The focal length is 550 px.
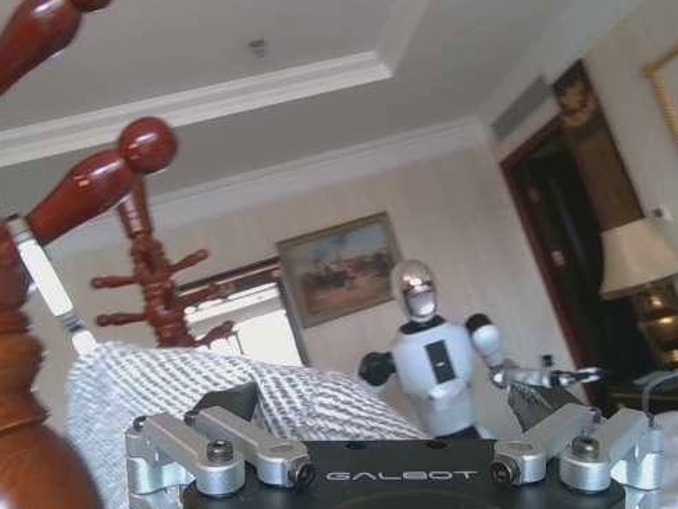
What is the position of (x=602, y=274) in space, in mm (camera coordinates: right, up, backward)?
(1857, -143, -3794)

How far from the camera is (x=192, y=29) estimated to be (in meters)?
2.278

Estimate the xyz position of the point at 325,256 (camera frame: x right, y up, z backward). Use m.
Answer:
(-0.087, -0.016, -3.746)

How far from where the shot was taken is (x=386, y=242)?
12.602 ft

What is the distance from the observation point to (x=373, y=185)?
3.921 meters

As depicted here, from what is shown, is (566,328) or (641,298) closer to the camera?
(641,298)

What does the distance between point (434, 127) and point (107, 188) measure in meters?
3.969

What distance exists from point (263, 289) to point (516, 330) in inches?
71.25

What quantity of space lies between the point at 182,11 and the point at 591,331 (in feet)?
10.643

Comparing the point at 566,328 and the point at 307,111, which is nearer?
the point at 307,111

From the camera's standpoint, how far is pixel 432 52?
9.534 feet

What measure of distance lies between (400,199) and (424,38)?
1.391 metres

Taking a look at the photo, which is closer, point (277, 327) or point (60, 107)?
point (60, 107)

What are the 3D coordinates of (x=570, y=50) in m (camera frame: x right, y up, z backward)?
(1.286, 1.131, -3.018)

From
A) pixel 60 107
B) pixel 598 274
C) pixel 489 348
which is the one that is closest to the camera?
pixel 489 348

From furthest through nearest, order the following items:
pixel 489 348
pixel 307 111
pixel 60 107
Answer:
pixel 307 111 → pixel 60 107 → pixel 489 348

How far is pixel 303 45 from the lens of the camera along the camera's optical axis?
266.8cm

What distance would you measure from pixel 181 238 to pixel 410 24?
1979 millimetres

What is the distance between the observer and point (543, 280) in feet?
12.933

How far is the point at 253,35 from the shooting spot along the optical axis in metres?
2.458

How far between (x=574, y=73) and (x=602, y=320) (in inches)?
68.75

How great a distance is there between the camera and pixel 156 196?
3.617m

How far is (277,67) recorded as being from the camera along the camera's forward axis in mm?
2791
